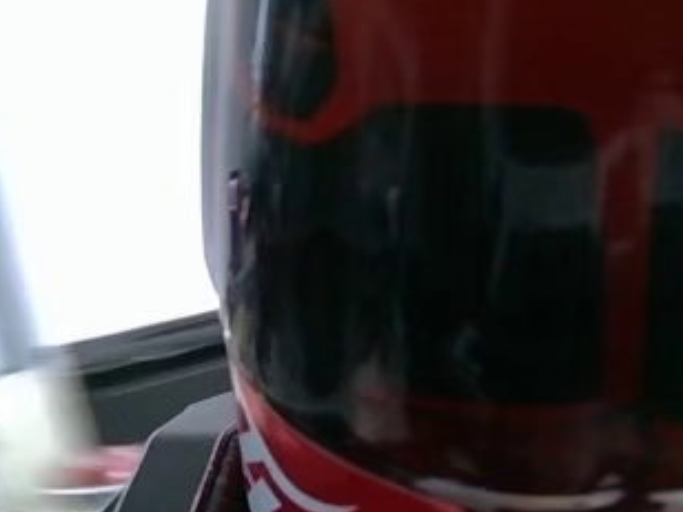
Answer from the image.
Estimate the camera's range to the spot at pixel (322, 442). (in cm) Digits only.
5.5

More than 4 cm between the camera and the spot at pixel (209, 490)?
Yes

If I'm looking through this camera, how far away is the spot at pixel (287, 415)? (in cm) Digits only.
5.7

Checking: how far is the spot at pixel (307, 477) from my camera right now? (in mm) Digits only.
57

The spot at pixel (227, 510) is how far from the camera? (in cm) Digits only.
6.8

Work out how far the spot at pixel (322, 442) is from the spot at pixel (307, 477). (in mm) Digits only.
3

